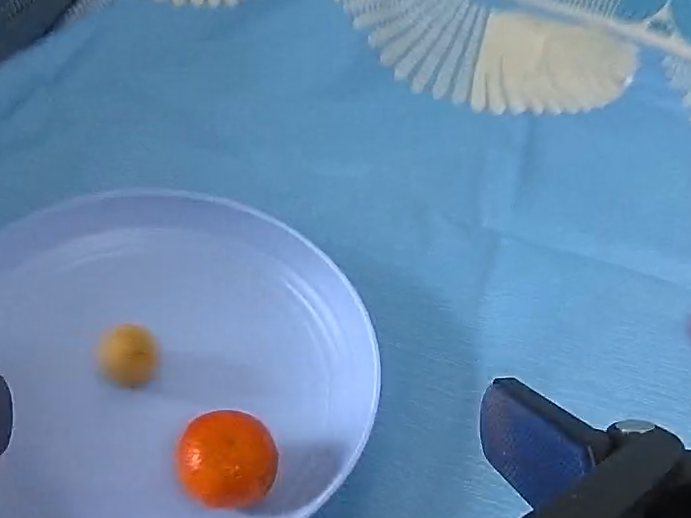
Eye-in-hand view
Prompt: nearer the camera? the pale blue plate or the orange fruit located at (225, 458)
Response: the orange fruit

